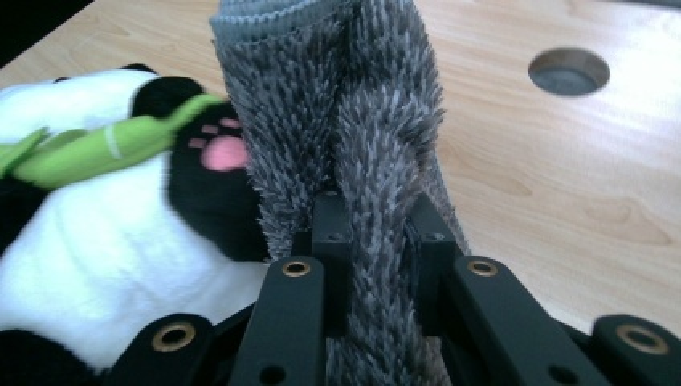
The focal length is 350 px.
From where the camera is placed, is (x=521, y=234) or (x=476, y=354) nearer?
(x=476, y=354)

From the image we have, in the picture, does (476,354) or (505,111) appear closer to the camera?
(476,354)

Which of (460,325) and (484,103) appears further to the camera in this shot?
(484,103)

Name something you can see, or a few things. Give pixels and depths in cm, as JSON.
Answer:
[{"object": "cloth", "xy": [338, 97], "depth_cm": 9.5}]

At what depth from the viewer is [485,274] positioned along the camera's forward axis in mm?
70

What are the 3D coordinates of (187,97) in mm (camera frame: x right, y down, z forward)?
(-65, -41, 149)

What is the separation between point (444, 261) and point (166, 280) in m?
0.099

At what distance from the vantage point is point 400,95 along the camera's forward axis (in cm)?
8.9

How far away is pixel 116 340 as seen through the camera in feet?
0.398

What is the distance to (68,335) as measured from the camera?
0.119m

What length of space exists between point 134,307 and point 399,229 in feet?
0.331

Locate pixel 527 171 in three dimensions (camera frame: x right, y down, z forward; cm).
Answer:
(11.4, -1.3, 21.1)

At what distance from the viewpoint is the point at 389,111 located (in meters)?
0.089

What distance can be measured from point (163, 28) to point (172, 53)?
0.056 meters

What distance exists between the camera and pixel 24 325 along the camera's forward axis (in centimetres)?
12.0

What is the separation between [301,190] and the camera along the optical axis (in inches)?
3.93

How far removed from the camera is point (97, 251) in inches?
4.85

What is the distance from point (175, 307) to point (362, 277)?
8.1 cm
